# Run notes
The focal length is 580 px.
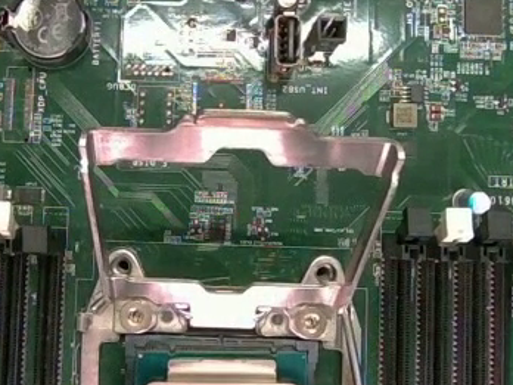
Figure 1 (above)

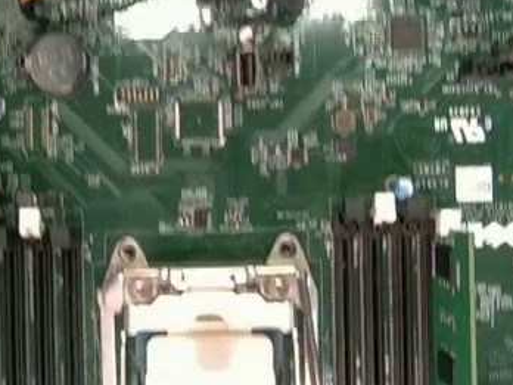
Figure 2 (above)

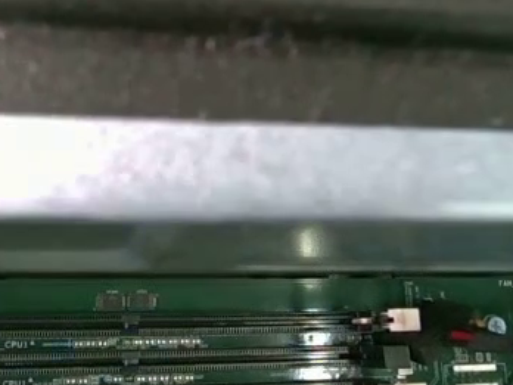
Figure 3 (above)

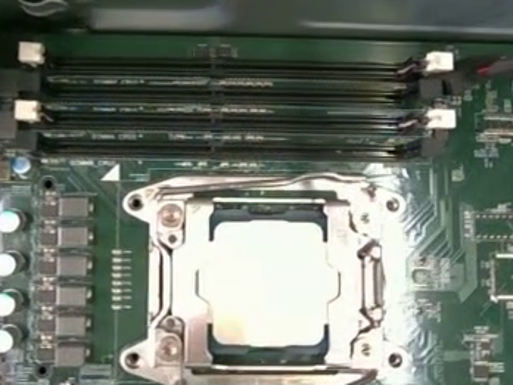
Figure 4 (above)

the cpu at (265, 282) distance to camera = 20.5 centimeters
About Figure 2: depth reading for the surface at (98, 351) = 20.0 centimeters
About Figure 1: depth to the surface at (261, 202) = 16.3 centimeters
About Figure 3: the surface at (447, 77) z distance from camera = 3.4 centimeters
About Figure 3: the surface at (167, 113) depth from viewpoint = 3.0 centimeters
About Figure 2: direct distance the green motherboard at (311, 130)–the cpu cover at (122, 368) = 10.5 centimeters
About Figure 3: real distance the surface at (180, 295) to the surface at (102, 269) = 2.5 centimeters
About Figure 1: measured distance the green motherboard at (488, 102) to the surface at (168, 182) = 9.3 centimeters
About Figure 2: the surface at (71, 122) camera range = 20.0 centimeters
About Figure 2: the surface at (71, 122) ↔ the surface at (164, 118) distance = 3.3 centimeters
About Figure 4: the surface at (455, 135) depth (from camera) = 22.9 centimeters
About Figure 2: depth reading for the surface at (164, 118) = 20.3 centimeters
